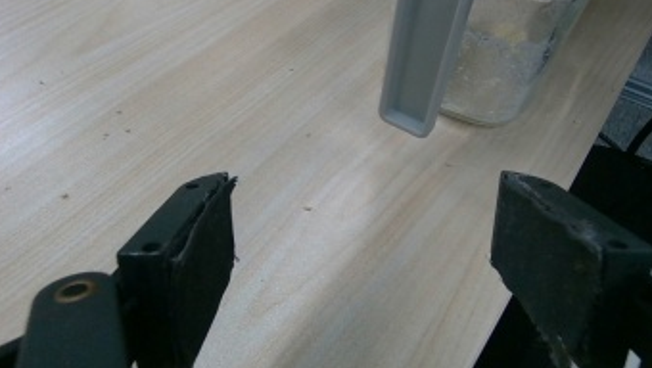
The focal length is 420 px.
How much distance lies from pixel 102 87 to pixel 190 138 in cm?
6.3

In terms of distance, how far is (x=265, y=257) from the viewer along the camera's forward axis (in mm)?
159

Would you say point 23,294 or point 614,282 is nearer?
point 614,282

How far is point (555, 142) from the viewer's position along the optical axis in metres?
0.190

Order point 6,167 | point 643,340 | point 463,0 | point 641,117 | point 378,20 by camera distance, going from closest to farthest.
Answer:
point 643,340, point 463,0, point 6,167, point 378,20, point 641,117

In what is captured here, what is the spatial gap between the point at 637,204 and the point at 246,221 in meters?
0.285

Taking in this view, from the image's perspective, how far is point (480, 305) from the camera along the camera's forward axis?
148mm

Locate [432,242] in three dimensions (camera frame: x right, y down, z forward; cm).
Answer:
(4.1, 2.3, 16.2)

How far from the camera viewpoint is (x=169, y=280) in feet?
0.219

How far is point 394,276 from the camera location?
15.4 centimetres

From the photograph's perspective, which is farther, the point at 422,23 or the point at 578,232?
the point at 422,23

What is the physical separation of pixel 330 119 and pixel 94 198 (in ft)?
0.354

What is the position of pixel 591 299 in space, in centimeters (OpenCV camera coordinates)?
(4.3, 1.9, 6.8)

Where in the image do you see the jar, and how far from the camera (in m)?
[509,64], 0.162 m

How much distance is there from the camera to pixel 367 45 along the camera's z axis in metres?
0.231

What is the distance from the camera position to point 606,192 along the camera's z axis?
30.1 centimetres

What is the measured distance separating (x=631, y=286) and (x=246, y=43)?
8.39 inches

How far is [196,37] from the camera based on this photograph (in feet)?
0.770
